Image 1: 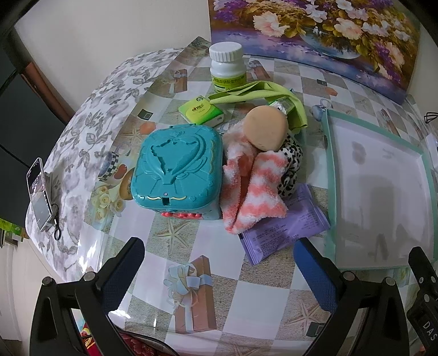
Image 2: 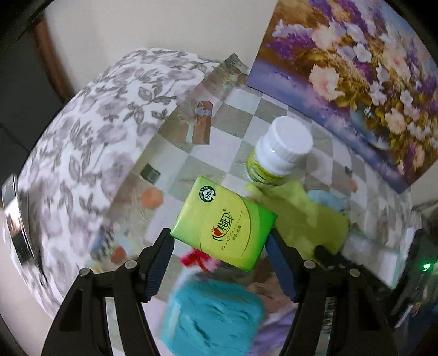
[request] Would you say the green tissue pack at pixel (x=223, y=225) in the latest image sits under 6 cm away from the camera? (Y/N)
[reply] N
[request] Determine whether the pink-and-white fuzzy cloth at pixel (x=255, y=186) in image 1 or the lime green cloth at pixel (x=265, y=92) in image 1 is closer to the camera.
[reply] The pink-and-white fuzzy cloth
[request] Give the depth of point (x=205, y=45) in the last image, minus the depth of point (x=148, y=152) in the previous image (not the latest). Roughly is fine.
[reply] 17 cm
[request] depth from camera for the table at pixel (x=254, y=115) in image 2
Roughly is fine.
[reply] 29 cm
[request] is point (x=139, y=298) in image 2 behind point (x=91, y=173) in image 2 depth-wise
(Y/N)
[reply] N
